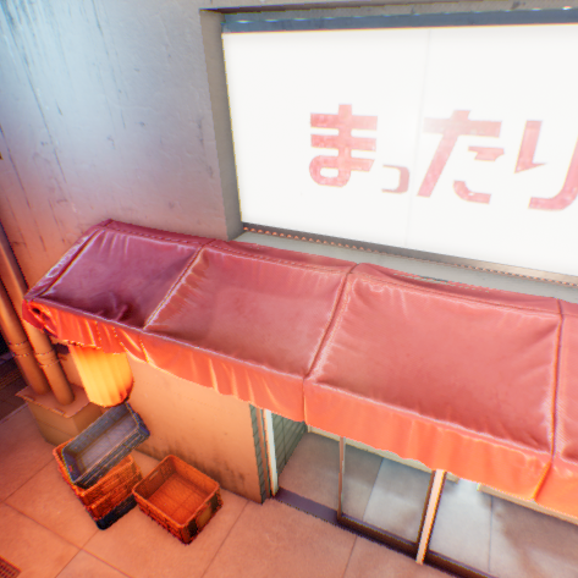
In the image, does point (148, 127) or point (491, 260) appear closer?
point (491, 260)

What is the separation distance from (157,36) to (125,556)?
5.44 meters

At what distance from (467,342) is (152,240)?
2.67m

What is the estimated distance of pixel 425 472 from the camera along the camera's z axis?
17.9 ft

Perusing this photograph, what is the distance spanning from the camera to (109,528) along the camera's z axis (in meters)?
5.16

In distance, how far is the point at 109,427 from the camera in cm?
557

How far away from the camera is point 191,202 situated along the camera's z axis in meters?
3.39

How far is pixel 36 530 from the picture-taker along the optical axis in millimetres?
5221

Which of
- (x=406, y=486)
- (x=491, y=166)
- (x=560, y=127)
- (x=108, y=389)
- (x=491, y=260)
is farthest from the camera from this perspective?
(x=406, y=486)

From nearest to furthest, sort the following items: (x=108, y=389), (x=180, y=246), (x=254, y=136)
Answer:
(x=254, y=136)
(x=180, y=246)
(x=108, y=389)

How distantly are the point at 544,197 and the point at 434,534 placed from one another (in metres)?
4.37

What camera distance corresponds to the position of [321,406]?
2339 millimetres

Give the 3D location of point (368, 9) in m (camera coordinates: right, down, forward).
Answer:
(0.50, -1.72, 2.36)

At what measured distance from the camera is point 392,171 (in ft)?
8.81

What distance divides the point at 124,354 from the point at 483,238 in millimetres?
3574

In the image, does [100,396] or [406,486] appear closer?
[100,396]

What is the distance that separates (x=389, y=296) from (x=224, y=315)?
1209mm

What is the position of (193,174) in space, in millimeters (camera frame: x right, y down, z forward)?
(-751, -925, 3235)

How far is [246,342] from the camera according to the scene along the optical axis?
8.96 feet

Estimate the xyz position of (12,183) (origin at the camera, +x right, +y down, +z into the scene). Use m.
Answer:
(-2.90, -1.11, 4.44)

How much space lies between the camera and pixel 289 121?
288 cm

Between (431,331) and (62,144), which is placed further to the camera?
(62,144)

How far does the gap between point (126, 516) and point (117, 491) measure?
1.12 ft
